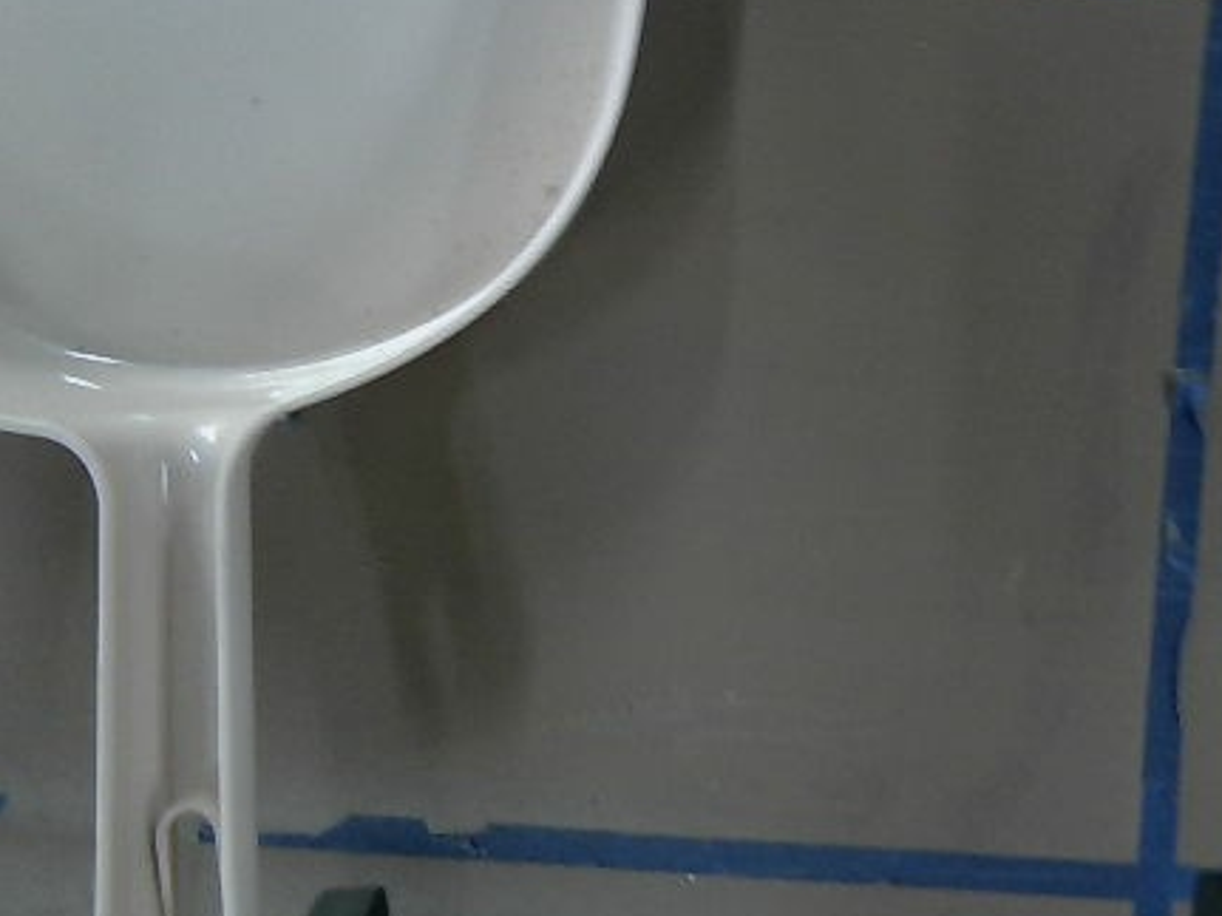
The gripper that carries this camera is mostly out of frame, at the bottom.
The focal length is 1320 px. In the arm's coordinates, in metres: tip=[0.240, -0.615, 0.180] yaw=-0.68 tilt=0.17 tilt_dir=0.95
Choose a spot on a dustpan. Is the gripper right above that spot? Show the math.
Dustpan: at (188, 97)
Spot straight below the gripper: (741, 700)
Offset right in the picture ≈ -0.138 m
Offset up in the picture ≈ 0.160 m
Picture right, in the arm's axes = (cos(yaw), sin(yaw)) = (cos(-0.68), sin(-0.68)) = (0.778, -0.629)
Picture up, in the arm's axes = (-sin(yaw), cos(yaw)) = (0.629, 0.778)
Move = offset right × picture right + offset up × picture up = -0.138 × (0.778, -0.629) + 0.160 × (0.629, 0.778) = (-0.007, 0.211) m
New position = tip + move = (0.240, -0.615) + (-0.007, 0.211) = (0.233, -0.404) m
Distance to move = √((-0.007)² + 0.211²) = 0.211 m
Lined up (within 0.02 m)? 0.211 ≥ 0.02, so no
